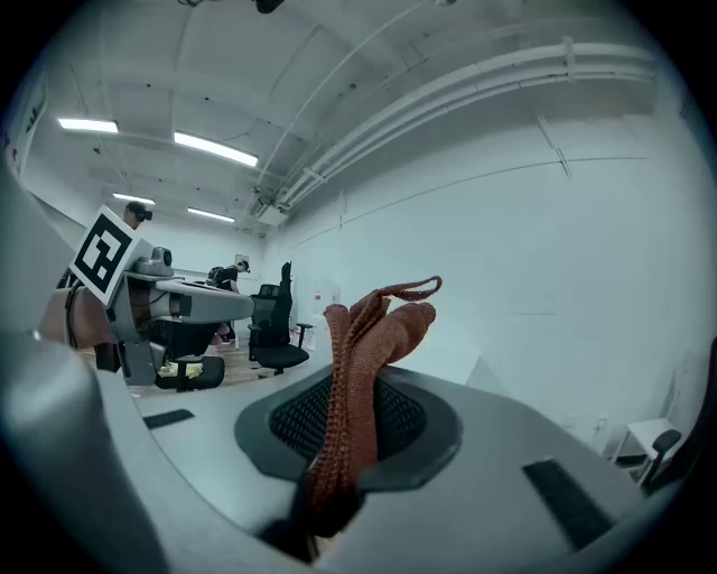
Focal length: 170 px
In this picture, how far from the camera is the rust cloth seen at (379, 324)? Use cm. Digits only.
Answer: 10.0
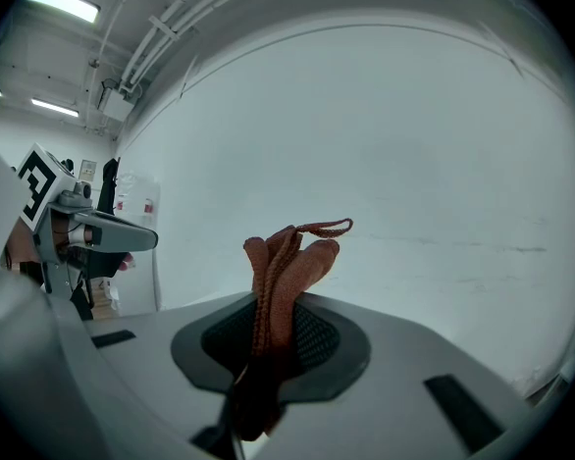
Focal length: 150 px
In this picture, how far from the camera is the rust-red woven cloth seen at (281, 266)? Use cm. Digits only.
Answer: 10.1
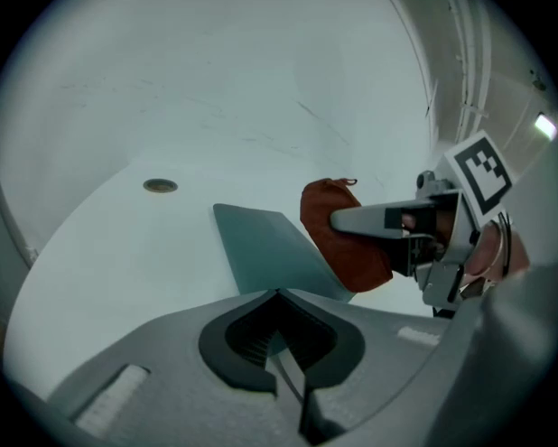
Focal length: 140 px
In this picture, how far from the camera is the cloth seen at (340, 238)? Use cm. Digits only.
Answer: 14.2
